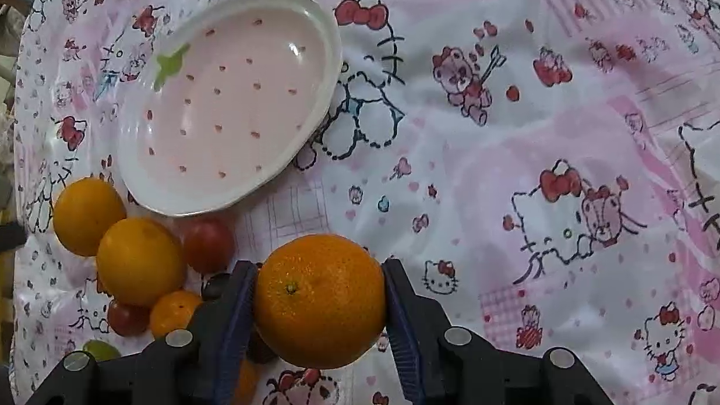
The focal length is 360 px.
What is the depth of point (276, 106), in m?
0.253
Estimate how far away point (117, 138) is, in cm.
29.1
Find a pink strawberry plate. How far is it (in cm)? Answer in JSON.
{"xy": [230, 95], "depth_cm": 27.6}
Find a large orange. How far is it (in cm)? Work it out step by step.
Pixel: (321, 286)
Endpoints: (254, 301), (385, 301)
Size in pixels = 385 - 254 = 131 px
Real size ~ 3.9 cm
Depth = focal length * real size / size in pixels = 360 * 3.9 / 131 = 10.7 cm
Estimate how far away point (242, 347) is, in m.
0.088
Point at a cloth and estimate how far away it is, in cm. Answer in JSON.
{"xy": [560, 121], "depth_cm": 17.3}
